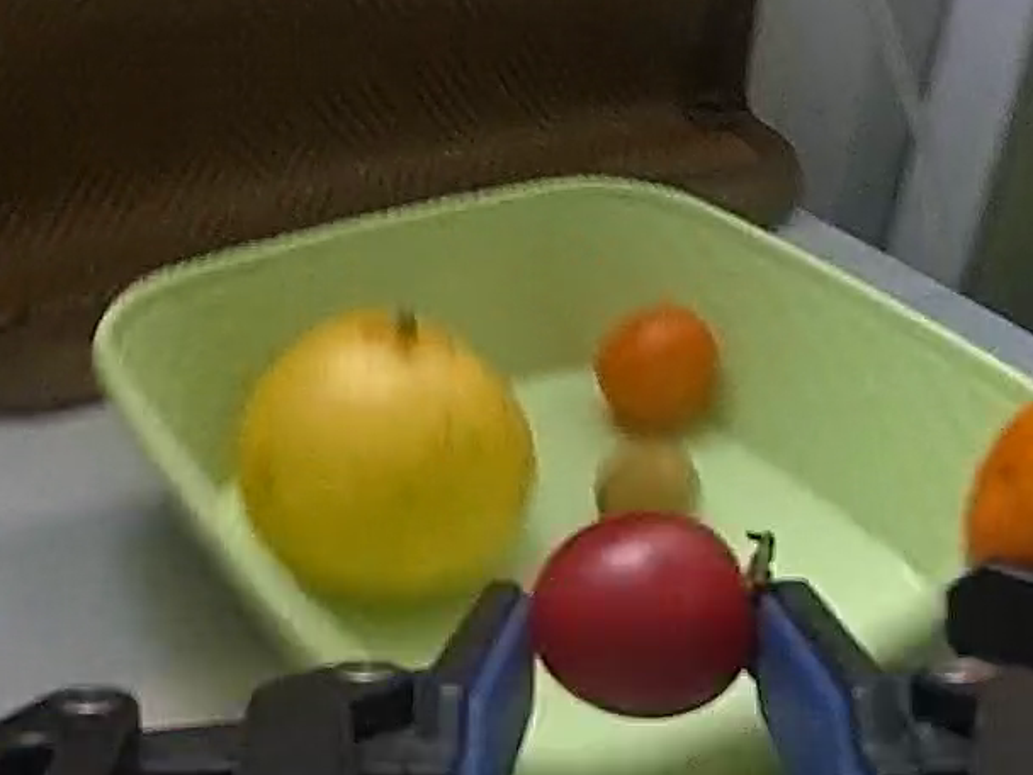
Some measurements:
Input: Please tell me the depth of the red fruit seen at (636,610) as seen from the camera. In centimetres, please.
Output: roughly 13 cm
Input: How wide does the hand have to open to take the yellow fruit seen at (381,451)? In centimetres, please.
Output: roughly 6 cm
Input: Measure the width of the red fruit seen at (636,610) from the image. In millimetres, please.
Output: roughly 24 mm
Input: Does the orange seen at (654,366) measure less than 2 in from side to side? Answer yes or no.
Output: yes
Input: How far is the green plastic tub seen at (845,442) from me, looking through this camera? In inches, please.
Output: roughly 12 in
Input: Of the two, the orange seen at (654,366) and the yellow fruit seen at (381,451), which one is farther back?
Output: the orange
